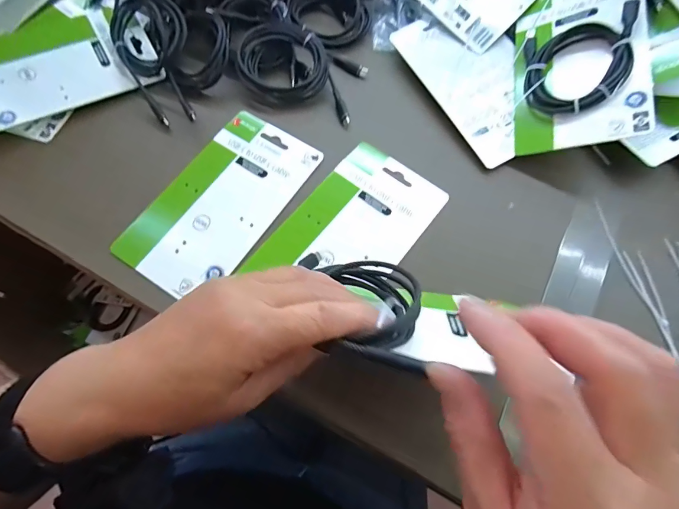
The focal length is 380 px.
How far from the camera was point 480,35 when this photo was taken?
1.243 ft

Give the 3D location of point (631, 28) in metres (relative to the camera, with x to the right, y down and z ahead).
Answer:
(0.237, -0.184, 0.308)

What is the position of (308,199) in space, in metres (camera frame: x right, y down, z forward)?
(-0.028, -0.050, 0.340)

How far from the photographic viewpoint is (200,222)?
0.328 m

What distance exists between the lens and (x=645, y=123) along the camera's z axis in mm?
297

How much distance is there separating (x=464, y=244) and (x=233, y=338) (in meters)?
0.229

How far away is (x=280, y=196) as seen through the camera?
34.0 cm

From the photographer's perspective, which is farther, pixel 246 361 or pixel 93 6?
pixel 93 6

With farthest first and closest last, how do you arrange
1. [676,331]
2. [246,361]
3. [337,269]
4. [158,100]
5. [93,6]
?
[93,6] > [158,100] > [676,331] > [337,269] > [246,361]

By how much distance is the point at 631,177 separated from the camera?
340 mm

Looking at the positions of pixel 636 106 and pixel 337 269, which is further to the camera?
pixel 636 106

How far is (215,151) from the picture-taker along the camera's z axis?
1.161 feet

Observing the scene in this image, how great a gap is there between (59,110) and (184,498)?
0.401 meters

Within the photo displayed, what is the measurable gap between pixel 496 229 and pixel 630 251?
0.112m

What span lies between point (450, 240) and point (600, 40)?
0.701ft

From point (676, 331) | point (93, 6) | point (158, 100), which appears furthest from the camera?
point (93, 6)

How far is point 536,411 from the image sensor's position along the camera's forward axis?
11.7cm

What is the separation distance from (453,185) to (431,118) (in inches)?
2.96

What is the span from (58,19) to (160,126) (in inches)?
8.13

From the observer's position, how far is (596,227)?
0.334 meters

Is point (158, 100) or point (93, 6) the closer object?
point (158, 100)

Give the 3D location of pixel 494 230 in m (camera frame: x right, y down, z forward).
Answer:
(0.136, -0.021, 0.331)

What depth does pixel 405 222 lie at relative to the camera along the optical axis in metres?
0.333
